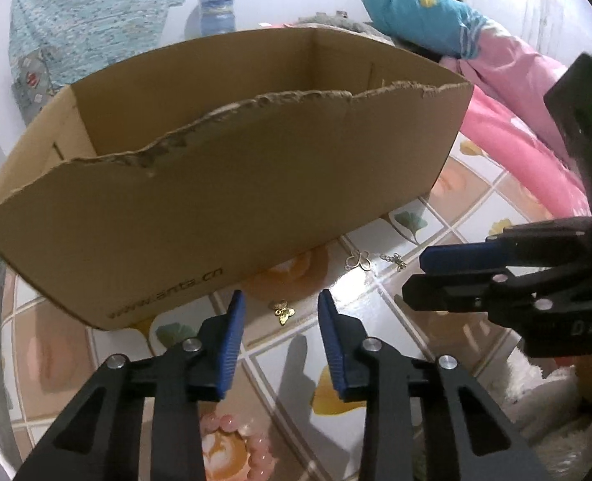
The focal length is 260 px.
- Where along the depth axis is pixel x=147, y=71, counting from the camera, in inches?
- 7.1 inches
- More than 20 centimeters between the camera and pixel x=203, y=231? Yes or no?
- no
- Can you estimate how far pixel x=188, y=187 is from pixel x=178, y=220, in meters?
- 0.016 meters
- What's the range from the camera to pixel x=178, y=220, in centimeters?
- 9.2 centimeters
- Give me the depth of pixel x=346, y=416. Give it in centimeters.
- 11.2 centimeters
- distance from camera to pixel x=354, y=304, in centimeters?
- 15.2 centimeters
